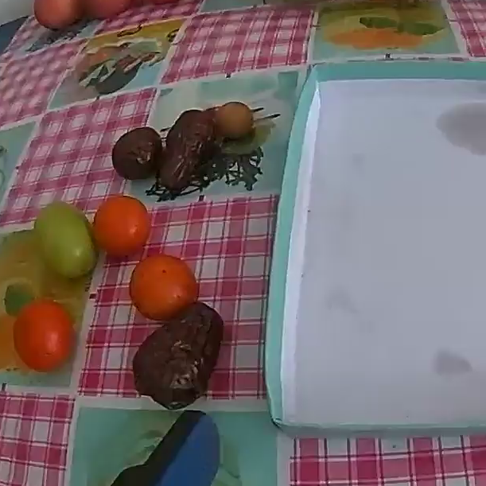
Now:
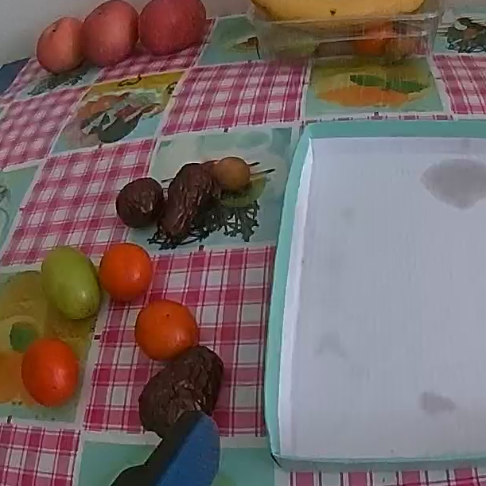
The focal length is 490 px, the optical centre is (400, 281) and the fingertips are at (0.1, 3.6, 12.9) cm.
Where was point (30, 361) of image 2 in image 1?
[24, 325]
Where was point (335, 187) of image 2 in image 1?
[344, 132]
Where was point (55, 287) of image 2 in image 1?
[49, 246]
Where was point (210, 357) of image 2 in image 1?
[209, 315]
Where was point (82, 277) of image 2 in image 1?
[76, 234]
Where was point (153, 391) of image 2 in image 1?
[149, 353]
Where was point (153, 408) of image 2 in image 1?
[148, 371]
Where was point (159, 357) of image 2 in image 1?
[155, 316]
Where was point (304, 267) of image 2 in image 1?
[310, 217]
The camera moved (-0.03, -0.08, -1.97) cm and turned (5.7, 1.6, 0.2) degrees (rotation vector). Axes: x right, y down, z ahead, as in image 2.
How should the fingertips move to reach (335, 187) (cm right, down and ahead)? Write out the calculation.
Same point in image 1: (344, 132)
Lens distortion: small
Corrected for the turn = (344, 132) rotated by (-5.7, -1.6, -0.2) degrees = (331, 184)
Parallax in x = 331 − 335 = -4 px, too small to triangulate
Depth by eye ≈ 33.6 cm
Right of the camera ≈ -4.6 cm
Down from the camera ≈ -6.6 cm
From the fingertips = (right, down, depth) − fingertips = (-4.6, -6.6, 33.6) − (0.1, 3.6, 12.9) = (-4.7, -10.2, 20.7) cm
Would closing now pinch that exact spot? no
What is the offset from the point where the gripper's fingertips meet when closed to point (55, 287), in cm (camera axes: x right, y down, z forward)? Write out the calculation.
Same point in image 1: (49, 246)
Lens distortion: too large to triangulate
Depth by eye ≈ 24.8 cm
Right of the camera ≈ -21.4 cm
Down from the camera ≈ 0.4 cm
From the fingertips = (right, down, depth) − fingertips = (-21.4, 0.4, 24.8) − (0.1, 3.6, 12.9) = (-21.5, -3.2, 11.9) cm
Would closing now pinch that exact spot? no
